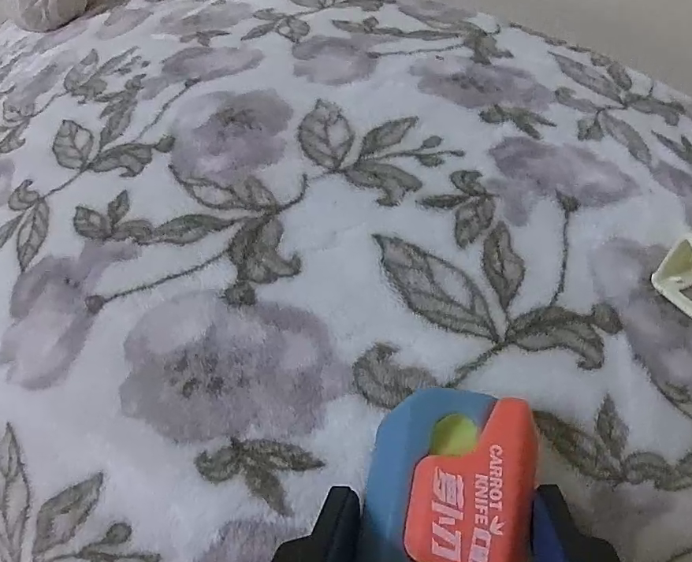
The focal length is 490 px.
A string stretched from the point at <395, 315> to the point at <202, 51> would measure 0.223m.
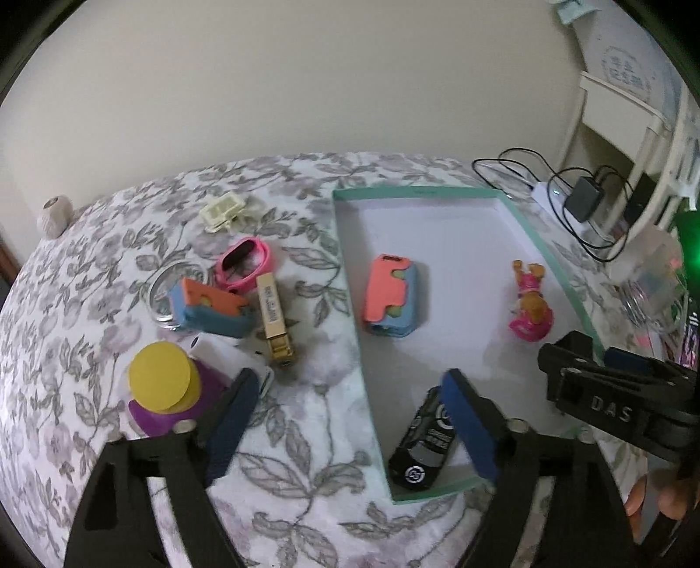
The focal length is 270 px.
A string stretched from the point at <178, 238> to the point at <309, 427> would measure 0.272m.
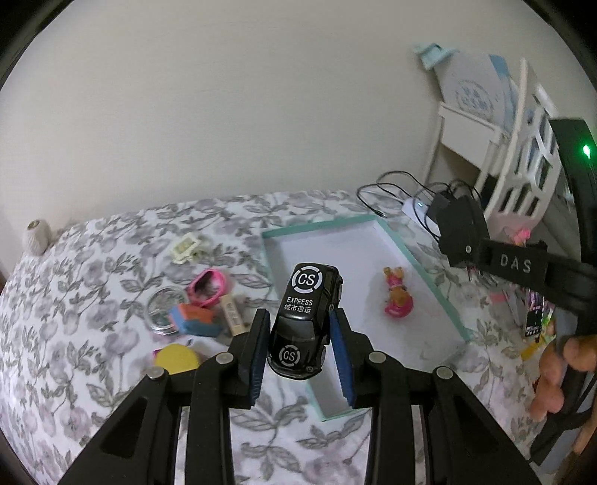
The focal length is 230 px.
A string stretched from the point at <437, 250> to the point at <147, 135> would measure 0.668m.
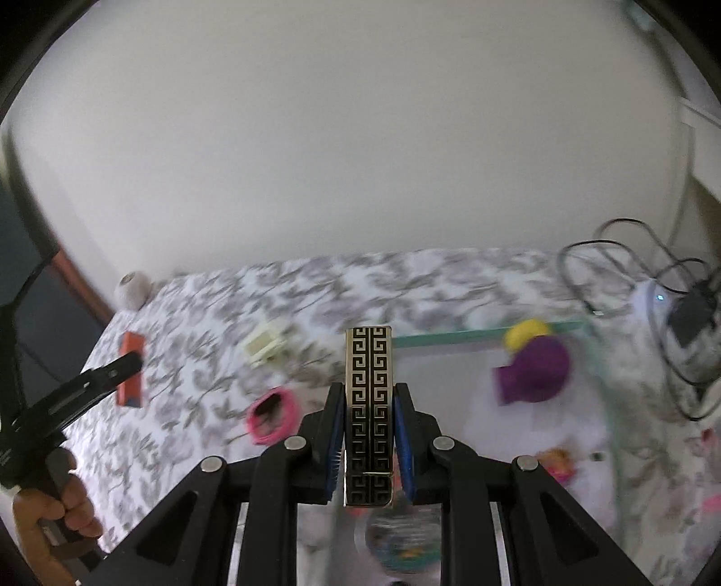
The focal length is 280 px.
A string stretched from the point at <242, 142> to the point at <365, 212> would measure 0.231m.
